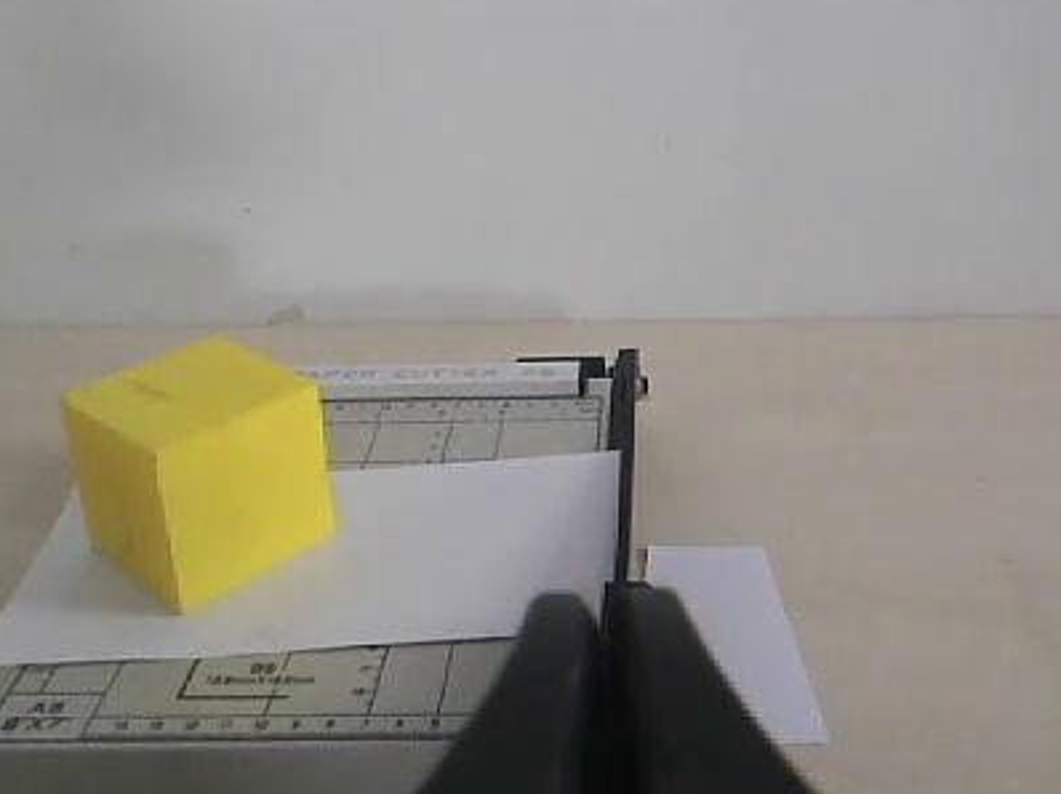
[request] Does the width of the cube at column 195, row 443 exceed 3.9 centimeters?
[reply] yes
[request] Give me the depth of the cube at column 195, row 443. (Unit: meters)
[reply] 0.408 meters
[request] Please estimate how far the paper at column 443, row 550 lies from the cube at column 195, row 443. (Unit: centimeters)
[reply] 9.4 centimeters
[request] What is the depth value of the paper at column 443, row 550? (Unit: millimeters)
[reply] 454 millimeters
